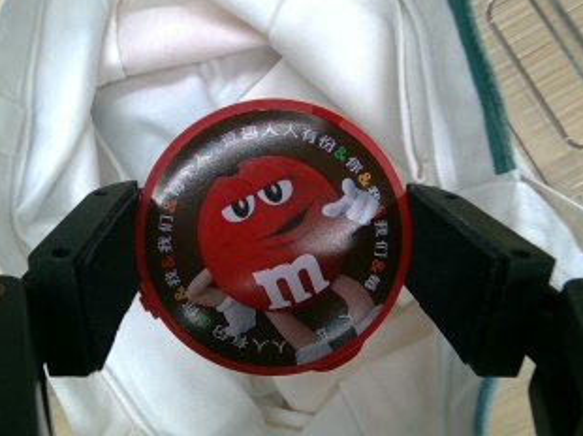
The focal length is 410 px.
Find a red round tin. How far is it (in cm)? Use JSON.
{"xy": [273, 220], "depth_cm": 8.7}
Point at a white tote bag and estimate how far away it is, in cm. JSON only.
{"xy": [115, 61], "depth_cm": 23.3}
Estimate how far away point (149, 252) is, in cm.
9.0
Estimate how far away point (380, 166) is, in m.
0.088
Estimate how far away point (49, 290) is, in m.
0.069
